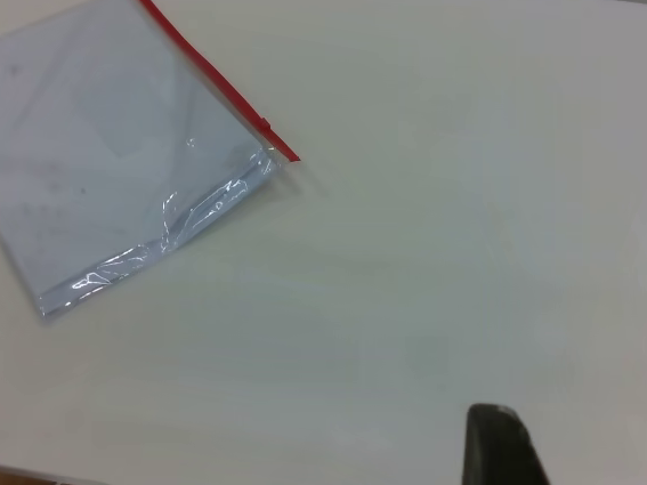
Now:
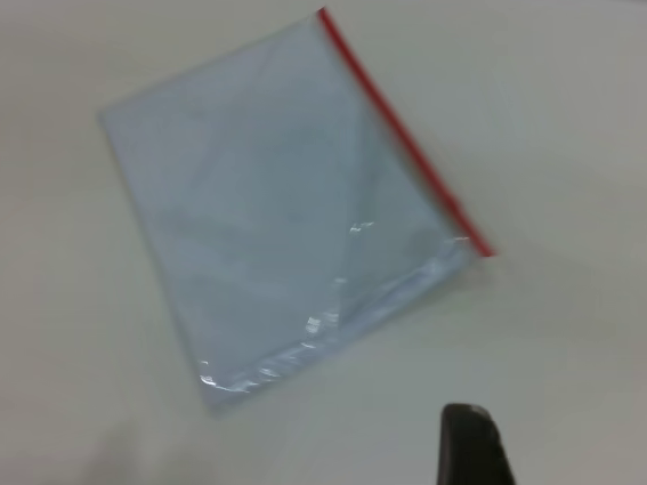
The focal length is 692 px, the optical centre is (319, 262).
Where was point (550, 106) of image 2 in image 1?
[334, 49]
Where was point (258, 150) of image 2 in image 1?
[76, 93]
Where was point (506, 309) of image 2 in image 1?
[312, 204]
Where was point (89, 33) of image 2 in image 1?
out of view
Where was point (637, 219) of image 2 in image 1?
[408, 128]
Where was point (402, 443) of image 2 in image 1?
[233, 317]
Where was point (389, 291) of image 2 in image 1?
[211, 199]
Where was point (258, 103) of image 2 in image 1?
[72, 54]
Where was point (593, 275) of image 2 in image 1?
[379, 172]
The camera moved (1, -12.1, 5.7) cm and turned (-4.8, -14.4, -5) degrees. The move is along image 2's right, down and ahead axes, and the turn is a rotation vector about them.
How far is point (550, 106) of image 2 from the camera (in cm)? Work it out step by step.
In image 1: (334, 49)
Lens distortion: small
With the camera's turn undone = (334, 49) rotated by (4.8, 14.4, 5) degrees = (539, -17)
Disparity in y = -17 - 106 = -123 px
Pixels from centre = -17 - 262 = -279 px
Depth = (focal length * move down - pixels from centre * move ahead) / disparity = (692 * (-12.1) - (-279) * 5.7) / (-123) = (-8373.2 - (-1590.3)) / (-123) = -6782.9 / (-123) = 55.1 cm
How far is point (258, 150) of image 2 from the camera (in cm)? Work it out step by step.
In image 1: (76, 93)
Lens distortion: small
With the camera's turn undone = (76, 93) rotated by (4.8, 14.4, 5) degrees = (273, 28)
Disparity in y = 28 - 150 = -122 px
Pixels from centre = 28 - 262 = -234 px
Depth = (focal length * move down - pixels from centre * move ahead) / disparity = (692 * (-12.1) - (-234) * 5.7) / (-122) = (-8373.2 - (-1333.8)) / (-122) = -7039.4 / (-122) = 57.7 cm
